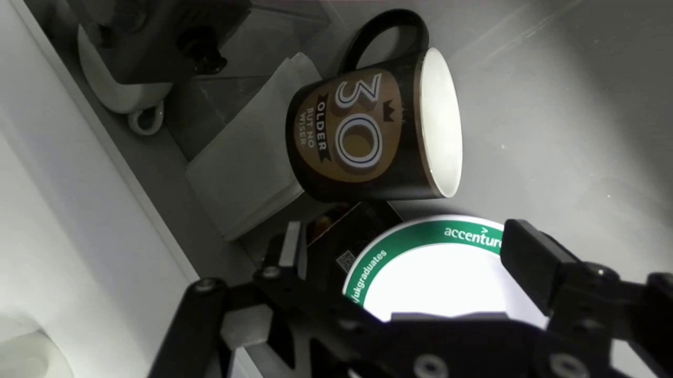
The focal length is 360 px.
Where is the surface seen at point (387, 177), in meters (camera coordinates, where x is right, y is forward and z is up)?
(0.032, 0.205, 0.006)

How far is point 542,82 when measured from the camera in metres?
0.229

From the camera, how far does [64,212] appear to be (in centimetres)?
16.8

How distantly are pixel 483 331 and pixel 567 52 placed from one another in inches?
8.23

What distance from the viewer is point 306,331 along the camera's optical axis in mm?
90

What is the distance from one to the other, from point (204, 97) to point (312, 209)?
0.161 m

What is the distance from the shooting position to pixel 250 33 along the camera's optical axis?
0.225 m

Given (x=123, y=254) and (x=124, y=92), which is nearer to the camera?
(x=123, y=254)

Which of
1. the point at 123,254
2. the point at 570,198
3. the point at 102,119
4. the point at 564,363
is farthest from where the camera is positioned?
the point at 102,119

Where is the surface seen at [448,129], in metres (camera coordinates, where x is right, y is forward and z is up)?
(0.082, 0.251, 0.041)

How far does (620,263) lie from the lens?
0.238 metres

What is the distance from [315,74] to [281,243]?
0.193 meters

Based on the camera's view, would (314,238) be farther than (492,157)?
Yes

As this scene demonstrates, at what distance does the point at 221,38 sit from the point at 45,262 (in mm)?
154

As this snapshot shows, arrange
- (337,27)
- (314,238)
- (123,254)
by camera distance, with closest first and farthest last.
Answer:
(123,254)
(337,27)
(314,238)

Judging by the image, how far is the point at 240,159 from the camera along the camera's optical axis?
343mm

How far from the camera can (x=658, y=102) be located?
20.8 centimetres

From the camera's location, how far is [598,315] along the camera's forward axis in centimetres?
8.7

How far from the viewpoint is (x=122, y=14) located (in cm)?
16.4

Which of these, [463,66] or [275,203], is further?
[275,203]

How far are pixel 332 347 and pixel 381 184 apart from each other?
0.139 meters

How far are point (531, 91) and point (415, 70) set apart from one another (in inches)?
3.72

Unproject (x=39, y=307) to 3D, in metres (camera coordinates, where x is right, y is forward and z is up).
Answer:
(-0.173, 0.213, -0.071)
